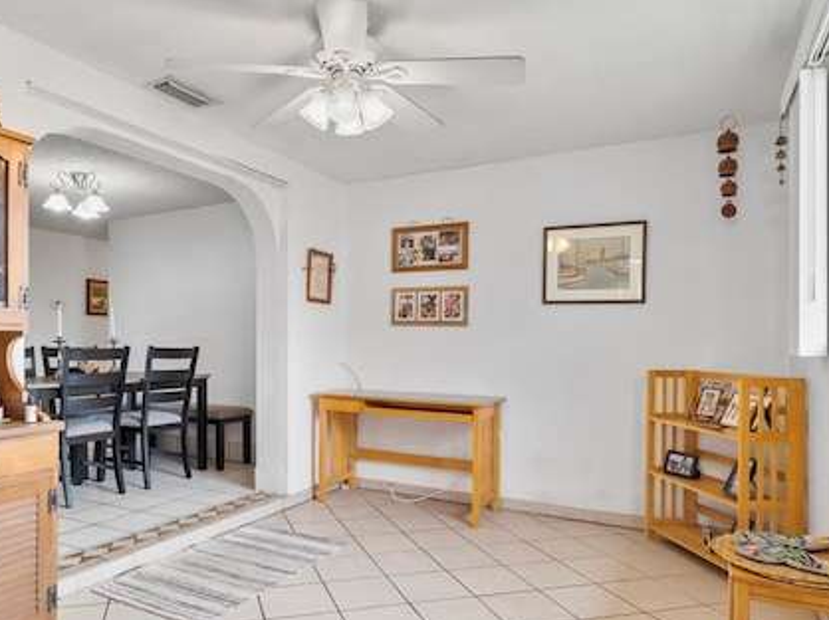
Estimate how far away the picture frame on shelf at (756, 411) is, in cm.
277.1
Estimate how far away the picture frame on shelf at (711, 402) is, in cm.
305.7
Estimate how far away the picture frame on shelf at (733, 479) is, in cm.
284.3
